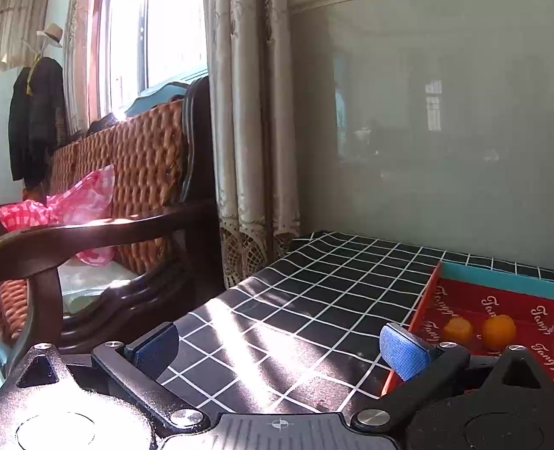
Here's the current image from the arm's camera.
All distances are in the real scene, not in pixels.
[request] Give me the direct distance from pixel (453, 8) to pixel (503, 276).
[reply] Just about 49.6 centimetres.
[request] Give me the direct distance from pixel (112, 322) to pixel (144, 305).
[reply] Just about 8.7 centimetres.
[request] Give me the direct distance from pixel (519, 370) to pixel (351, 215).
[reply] Just about 60.4 centimetres.
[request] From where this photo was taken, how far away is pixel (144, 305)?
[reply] Depth: 64.1 centimetres.
